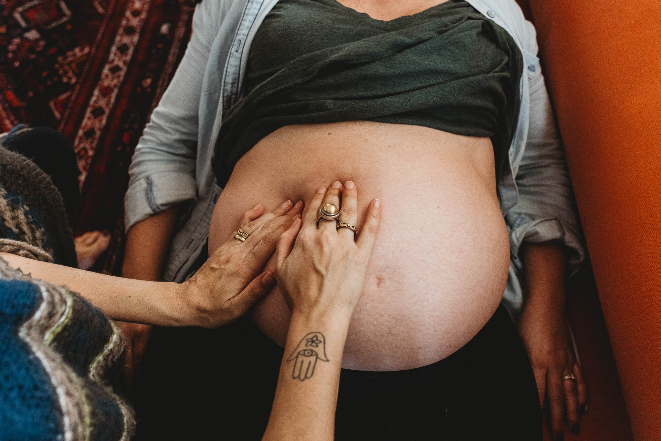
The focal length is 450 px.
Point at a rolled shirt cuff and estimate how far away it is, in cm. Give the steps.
Location: (546, 235)
Edges: (511, 229), (585, 249)
Span in pixels = sqrt((585 - 511)**2 + (249 - 229)**2) = 77 px
Actual span ~ 11.0 cm
Distance from the camera = focal length * actual span / span in pixels = 450 * 11.0 / 77 = 64.3 cm
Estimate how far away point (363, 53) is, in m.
0.561
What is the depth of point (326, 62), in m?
0.559
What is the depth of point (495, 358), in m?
0.574
